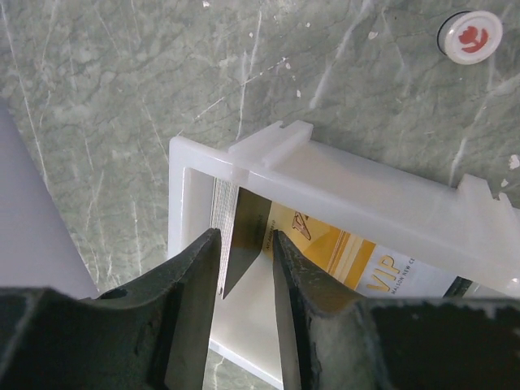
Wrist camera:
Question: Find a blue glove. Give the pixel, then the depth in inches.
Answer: No blue glove in this image

